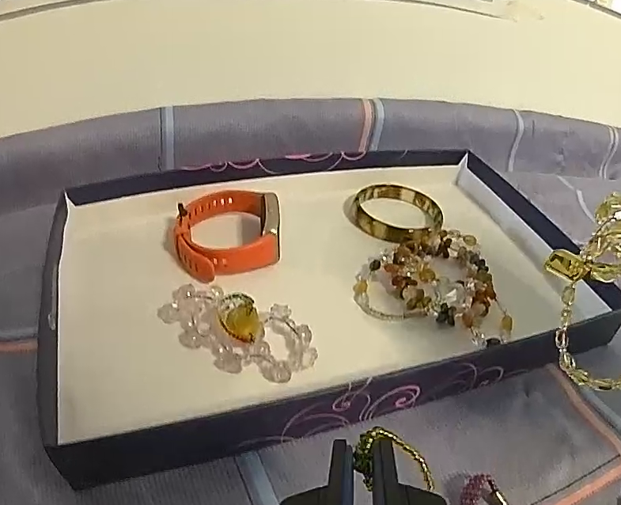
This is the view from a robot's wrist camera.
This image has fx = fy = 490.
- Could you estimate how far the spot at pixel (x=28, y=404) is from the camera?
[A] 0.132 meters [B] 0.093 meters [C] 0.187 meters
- [C] 0.187 meters
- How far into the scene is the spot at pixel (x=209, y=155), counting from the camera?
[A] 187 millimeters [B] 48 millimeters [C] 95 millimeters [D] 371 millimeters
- [D] 371 millimeters
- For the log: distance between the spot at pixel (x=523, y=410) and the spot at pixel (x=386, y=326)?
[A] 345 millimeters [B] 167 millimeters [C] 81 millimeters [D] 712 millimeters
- [C] 81 millimeters
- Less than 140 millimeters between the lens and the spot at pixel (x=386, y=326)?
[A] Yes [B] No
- [B] No
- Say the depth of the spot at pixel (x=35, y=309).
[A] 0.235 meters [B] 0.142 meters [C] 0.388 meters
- [A] 0.235 meters
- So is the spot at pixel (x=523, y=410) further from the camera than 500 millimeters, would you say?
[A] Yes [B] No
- [B] No
